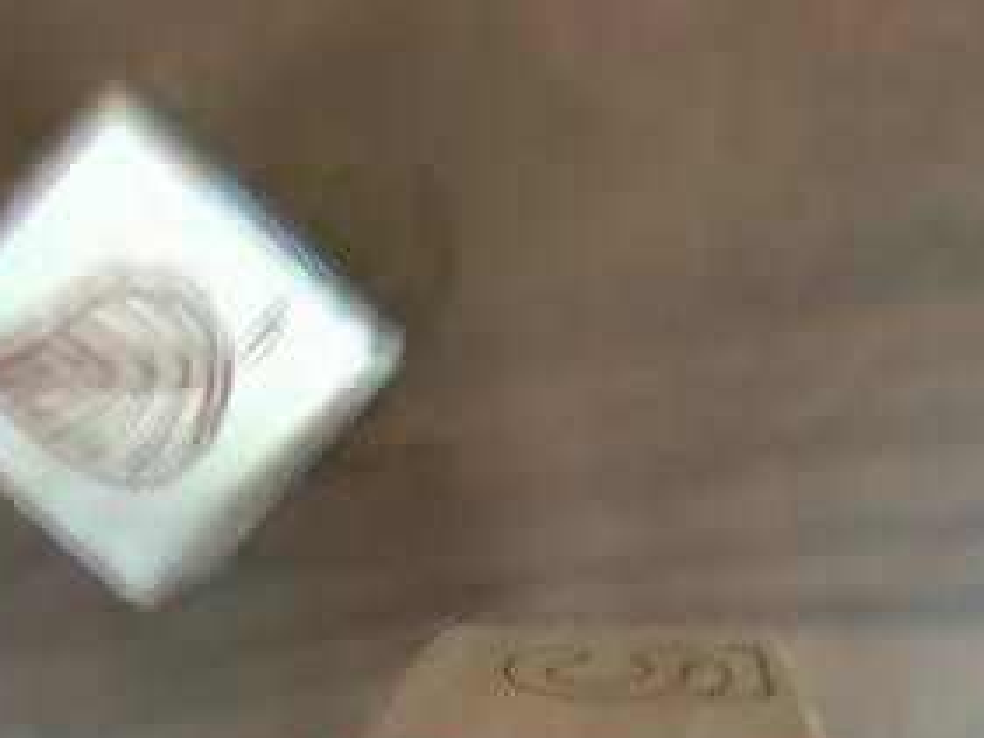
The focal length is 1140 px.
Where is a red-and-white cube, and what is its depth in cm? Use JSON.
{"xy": [134, 355], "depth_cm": 9.9}
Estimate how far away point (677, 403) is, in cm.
13.2
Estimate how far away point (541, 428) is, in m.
0.132
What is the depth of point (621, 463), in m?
0.132
